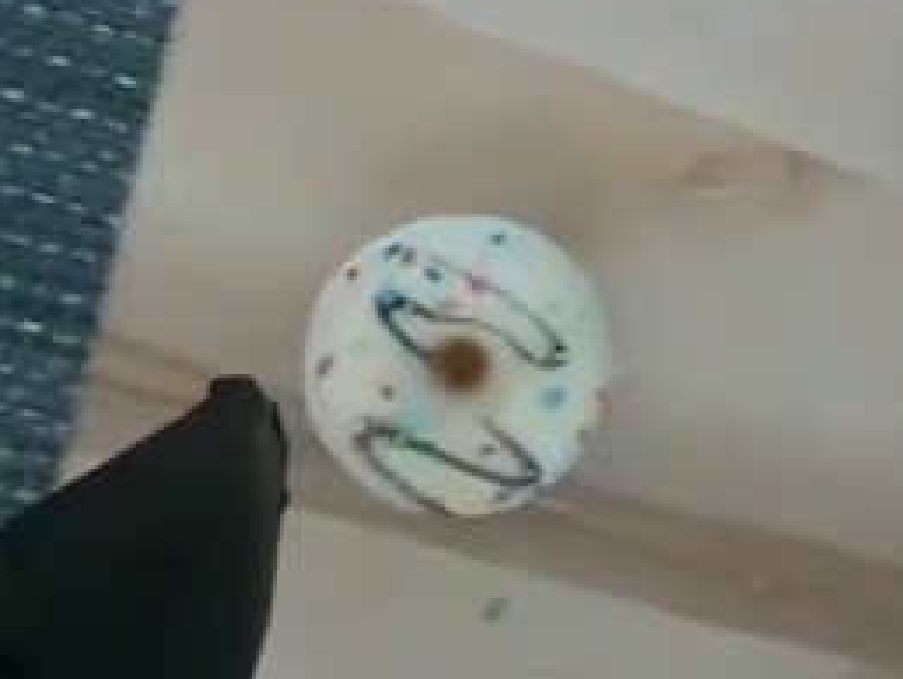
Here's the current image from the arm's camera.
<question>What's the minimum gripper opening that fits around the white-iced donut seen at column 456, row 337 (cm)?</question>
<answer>around 4.9 centimetres</answer>
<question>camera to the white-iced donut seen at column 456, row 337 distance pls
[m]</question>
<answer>around 0.179 metres</answer>
